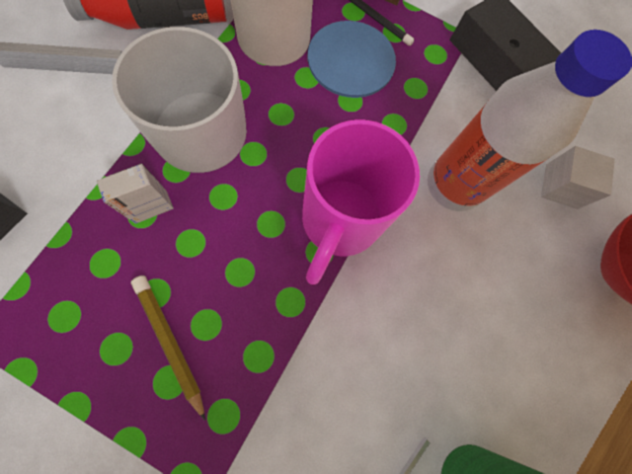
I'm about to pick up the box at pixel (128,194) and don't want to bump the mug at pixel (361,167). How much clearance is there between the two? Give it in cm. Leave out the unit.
11
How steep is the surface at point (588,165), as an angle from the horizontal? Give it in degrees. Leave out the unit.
0
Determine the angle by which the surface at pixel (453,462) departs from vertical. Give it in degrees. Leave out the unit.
5
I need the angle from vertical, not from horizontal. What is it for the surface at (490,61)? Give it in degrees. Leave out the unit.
0
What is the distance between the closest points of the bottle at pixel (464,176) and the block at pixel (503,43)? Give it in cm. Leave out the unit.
8
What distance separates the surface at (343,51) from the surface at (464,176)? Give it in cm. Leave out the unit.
18
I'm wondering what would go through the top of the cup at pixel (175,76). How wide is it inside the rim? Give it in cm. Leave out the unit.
8
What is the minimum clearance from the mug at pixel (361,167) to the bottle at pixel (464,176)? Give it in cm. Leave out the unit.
5
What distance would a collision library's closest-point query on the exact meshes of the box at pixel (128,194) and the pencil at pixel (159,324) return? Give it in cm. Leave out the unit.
5
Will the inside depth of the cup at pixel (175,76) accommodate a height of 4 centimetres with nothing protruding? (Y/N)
Y
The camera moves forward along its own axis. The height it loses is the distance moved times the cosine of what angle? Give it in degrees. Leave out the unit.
15
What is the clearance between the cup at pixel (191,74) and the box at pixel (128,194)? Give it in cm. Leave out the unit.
2
